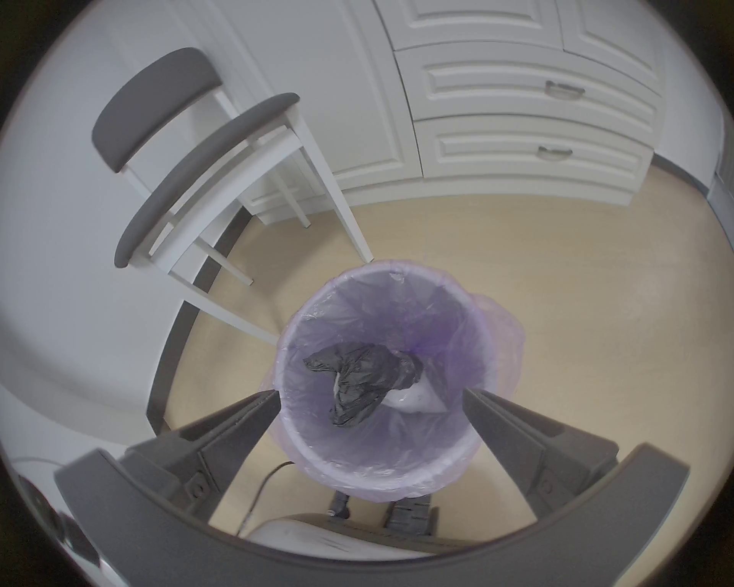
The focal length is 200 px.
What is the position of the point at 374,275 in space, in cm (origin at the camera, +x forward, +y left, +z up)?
(23.4, -0.9, 2.2)

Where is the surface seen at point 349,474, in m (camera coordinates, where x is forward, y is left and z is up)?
(0.137, 0.015, -0.159)

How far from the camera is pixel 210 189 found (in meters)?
0.220

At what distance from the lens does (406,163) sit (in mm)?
527

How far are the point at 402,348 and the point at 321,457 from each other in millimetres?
187

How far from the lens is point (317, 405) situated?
0.713ft

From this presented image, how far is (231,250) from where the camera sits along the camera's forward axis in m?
0.947

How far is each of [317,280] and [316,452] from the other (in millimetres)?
497

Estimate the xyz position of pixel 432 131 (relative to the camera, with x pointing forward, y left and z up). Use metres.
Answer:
(0.422, -0.175, 0.435)

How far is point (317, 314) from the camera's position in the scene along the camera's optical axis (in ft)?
0.812

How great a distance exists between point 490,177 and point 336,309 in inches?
24.12

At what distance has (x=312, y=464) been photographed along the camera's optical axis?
5.92 inches

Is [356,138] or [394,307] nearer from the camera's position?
[394,307]

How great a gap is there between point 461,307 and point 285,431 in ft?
0.736

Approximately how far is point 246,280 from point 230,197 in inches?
20.71

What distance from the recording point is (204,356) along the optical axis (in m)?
0.623

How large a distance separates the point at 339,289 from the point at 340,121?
0.515 metres

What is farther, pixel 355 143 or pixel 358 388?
pixel 355 143

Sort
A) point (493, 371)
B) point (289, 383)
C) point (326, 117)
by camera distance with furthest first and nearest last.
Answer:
point (326, 117) → point (289, 383) → point (493, 371)

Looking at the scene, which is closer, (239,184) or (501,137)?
(239,184)

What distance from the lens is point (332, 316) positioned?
0.258 metres

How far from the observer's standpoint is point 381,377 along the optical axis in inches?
9.16

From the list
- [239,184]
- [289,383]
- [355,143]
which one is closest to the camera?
[289,383]
